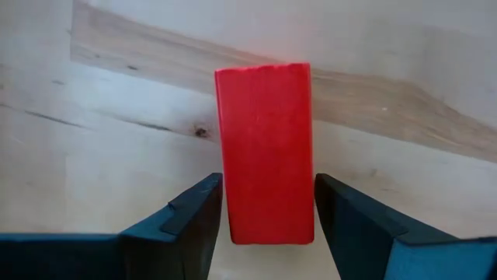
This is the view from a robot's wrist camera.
The span of the red block at column 266, row 152 along its longest direction is 6 cm.
The red block at column 266, row 152 has a width of 3 cm.
The depth at the red block at column 266, row 152 is 8 cm.
